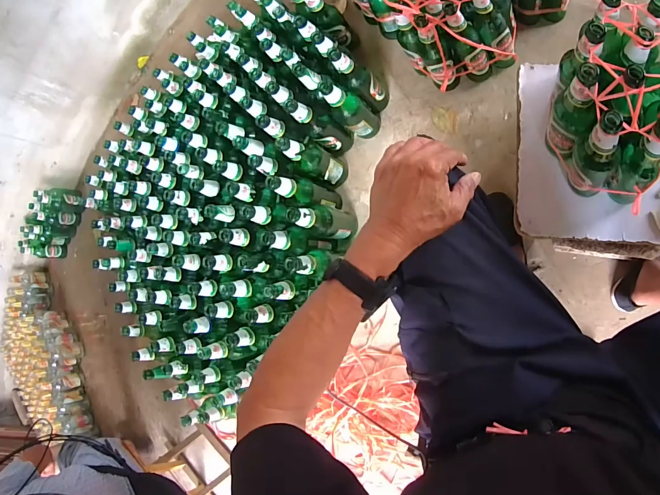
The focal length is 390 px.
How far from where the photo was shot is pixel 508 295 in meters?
0.41

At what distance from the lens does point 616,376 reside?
341mm

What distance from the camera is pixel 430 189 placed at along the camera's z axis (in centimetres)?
36.4

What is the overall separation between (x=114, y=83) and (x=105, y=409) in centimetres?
139.1

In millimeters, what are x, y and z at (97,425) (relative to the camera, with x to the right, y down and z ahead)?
(-1143, 831, 1459)

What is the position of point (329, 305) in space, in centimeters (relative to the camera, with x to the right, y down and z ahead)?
(-0.1, 5.7, 37.5)

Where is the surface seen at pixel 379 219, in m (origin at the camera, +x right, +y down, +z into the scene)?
(0.051, -0.029, 0.397)

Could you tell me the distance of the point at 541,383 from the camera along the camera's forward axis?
364 mm

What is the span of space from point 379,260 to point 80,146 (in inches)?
63.16

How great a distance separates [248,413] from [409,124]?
2.475 ft

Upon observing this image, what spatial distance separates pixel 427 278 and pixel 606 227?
0.38 meters

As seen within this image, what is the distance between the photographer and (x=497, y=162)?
801mm

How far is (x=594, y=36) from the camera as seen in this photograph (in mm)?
330

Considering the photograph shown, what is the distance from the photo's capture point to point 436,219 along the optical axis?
0.37 meters

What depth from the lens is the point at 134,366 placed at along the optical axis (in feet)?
4.26

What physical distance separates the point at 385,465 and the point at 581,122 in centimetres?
86.5

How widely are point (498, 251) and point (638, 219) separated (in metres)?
0.35

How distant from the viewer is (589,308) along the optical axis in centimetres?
70.1
